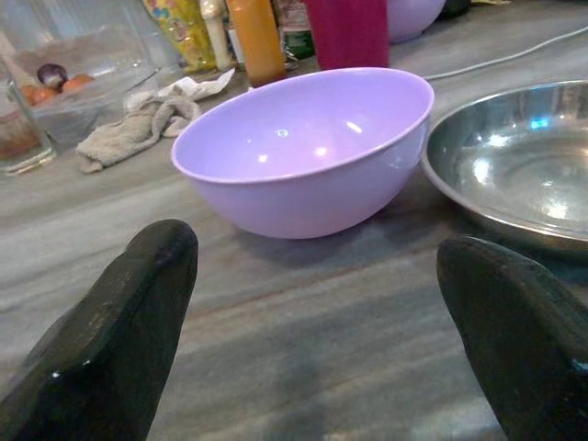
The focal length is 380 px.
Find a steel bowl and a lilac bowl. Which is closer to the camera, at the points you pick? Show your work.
Steel bowl: at (507, 155), depth ≈ 22.4 cm
Lilac bowl: at (300, 156), depth ≈ 26.1 cm
Depths: 22.4 < 26.1
Answer: steel bowl
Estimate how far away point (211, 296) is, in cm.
20.4
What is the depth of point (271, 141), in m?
0.266
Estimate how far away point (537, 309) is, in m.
0.065
